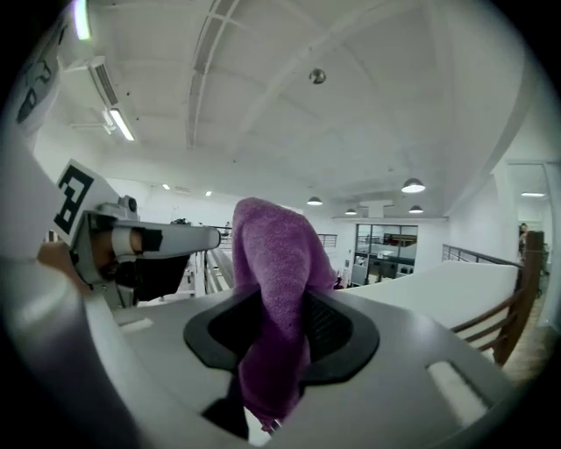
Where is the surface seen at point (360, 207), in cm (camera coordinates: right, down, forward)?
(381.9, -59.1, 590.6)

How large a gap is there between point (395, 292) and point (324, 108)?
325.1cm

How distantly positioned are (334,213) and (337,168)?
12.794ft

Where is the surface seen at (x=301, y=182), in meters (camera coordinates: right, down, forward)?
(0.824, -1.643, 5.760)

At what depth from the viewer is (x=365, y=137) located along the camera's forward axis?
2629 mm

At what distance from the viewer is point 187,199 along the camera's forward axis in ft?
19.580

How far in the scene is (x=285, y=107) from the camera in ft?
7.399

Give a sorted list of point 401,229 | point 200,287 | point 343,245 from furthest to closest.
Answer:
point 343,245 > point 401,229 > point 200,287

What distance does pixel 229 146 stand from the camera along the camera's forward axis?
3.448 meters

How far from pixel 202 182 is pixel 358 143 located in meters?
4.810

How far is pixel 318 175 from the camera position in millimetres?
5099

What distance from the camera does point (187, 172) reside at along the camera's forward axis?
144.41 inches

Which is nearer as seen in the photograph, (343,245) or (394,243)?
(394,243)

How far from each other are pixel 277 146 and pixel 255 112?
138.3 cm

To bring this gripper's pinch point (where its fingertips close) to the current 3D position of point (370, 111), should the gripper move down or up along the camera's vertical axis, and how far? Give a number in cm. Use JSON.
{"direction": "up", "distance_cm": 222.0}

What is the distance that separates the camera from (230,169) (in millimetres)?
4119

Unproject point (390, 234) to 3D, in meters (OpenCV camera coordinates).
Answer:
(5.577, 0.784, 5.697)

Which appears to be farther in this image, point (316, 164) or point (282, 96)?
point (316, 164)

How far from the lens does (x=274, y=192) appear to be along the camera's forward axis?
5248 millimetres

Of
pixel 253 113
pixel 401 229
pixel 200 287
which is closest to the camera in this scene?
pixel 200 287

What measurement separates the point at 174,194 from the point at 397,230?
1149.6cm

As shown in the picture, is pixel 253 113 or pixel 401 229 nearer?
pixel 253 113

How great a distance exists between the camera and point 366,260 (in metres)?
6.525

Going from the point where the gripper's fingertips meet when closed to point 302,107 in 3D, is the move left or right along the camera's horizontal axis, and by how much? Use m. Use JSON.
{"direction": "right", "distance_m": 0.421}

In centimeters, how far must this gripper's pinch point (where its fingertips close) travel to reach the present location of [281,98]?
309.2

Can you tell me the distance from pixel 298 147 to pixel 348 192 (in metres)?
3.892

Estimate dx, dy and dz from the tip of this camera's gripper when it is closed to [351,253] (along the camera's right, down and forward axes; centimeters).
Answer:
(402.8, 192.2, 702.9)
